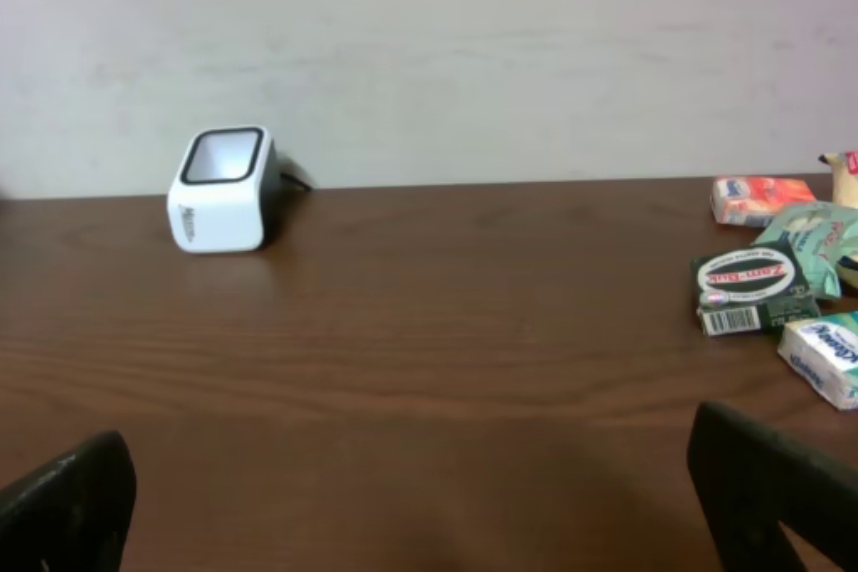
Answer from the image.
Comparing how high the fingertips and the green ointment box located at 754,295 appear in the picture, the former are lower.
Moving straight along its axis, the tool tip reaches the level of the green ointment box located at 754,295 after 0.239m.
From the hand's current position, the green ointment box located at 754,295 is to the right.
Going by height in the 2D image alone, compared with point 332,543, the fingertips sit higher.
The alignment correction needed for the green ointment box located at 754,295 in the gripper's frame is 0.229m right and 0.090m down.
